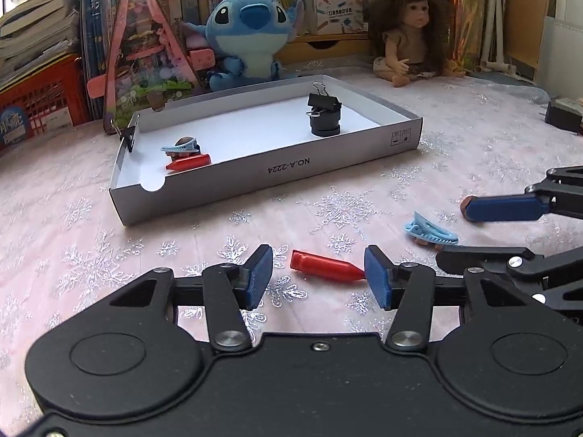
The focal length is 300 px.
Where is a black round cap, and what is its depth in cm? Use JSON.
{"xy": [325, 124], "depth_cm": 33.3}
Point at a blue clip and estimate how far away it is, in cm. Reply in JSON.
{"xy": [180, 146], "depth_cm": 28.0}
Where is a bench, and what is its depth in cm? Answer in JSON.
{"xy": [81, 231], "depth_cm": 19.6}
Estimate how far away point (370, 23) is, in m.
0.577
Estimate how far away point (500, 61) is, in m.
0.727
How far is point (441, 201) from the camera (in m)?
0.238
